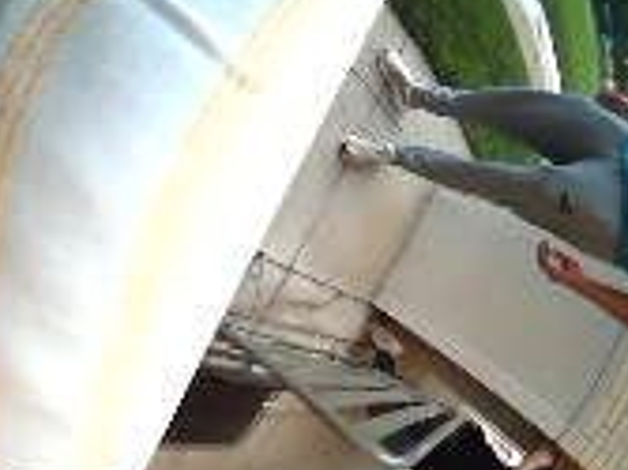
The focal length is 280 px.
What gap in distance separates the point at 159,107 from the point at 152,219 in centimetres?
3.8

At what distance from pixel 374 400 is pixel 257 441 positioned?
61.46 inches

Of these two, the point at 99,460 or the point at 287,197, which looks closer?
the point at 99,460

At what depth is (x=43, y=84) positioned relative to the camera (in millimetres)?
51

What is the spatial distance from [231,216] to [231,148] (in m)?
0.026

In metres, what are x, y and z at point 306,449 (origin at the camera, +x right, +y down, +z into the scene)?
(0.020, 1.616, 1.807)

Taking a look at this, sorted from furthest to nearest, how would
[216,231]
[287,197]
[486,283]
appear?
1. [486,283]
2. [287,197]
3. [216,231]

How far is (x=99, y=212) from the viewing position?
7.3cm

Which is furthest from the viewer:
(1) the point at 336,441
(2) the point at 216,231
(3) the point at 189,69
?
(1) the point at 336,441

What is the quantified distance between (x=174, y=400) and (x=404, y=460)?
0.538ft

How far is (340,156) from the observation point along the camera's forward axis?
112.5 cm

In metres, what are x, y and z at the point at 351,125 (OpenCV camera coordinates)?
(0.161, -0.433, 1.117)

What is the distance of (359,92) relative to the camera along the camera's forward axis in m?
1.090

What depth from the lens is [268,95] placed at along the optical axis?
10.1 cm

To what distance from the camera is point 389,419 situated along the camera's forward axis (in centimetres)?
23.8

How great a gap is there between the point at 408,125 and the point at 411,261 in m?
0.697

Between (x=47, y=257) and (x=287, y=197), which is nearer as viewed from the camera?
(x=47, y=257)

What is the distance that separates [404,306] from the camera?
1.475 meters

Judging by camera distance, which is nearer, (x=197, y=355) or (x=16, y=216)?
(x=16, y=216)

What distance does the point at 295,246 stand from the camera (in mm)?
1123

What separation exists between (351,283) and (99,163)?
1.413m

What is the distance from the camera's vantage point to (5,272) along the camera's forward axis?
0.179ft

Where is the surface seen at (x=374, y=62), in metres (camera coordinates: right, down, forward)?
(0.275, -0.712, 1.095)
